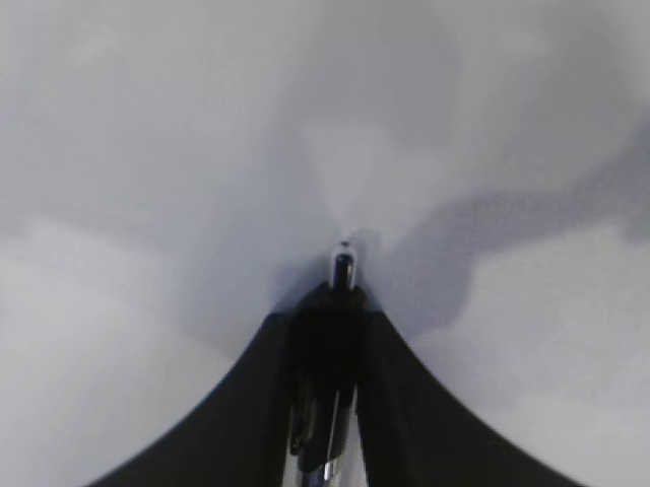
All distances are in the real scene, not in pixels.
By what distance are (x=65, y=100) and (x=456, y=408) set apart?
8.9cm

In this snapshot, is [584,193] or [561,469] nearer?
[584,193]

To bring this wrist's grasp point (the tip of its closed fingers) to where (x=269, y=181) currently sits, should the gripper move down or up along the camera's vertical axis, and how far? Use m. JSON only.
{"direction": "up", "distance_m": 0.034}

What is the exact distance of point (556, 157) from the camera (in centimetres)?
9.8

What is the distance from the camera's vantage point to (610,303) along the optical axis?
11.0 centimetres

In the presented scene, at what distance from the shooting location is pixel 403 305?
0.112m

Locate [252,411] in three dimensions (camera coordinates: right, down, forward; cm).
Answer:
(-1.1, 2.9, 7.7)

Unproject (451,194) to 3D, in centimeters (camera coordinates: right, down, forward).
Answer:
(2.5, -0.6, 10.1)

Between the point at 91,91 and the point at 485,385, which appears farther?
the point at 485,385

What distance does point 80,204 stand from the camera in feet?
0.340

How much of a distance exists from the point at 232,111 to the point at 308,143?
0.016 metres

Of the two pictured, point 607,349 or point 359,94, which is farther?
point 607,349

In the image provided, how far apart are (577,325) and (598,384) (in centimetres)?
1.8

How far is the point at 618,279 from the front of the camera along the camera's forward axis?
0.107 meters

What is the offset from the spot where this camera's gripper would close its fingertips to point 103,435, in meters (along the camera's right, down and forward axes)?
(-0.056, 0.029, 0.008)

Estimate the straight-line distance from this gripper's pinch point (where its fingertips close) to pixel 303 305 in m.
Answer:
0.015

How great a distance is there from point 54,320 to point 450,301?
9.0 centimetres

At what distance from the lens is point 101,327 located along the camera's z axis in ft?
0.379

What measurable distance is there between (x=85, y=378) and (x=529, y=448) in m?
0.111

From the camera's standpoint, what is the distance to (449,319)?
0.369 ft

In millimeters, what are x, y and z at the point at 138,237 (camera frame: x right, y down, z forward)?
(-40, 3, 106)

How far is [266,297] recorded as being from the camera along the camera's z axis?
0.112 m

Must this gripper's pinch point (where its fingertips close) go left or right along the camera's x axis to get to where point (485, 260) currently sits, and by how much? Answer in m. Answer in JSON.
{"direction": "right", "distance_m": 0.035}

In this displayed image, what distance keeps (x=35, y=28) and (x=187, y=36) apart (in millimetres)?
28

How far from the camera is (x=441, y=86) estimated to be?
9.3cm
